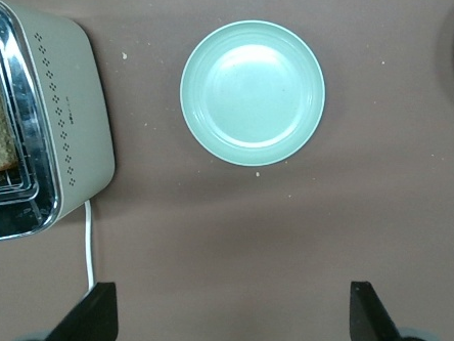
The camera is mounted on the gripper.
(1) From the wrist camera's view, which side of the toaster @ 69,116 faces toward the gripper: right or left?
A. right
B. left
Solution: A.
(2) Which way, right or left, should the toaster @ 69,116 be pushed, as seen from the camera, to bring it to the middle of the picture?
A. left
B. right
Solution: B.
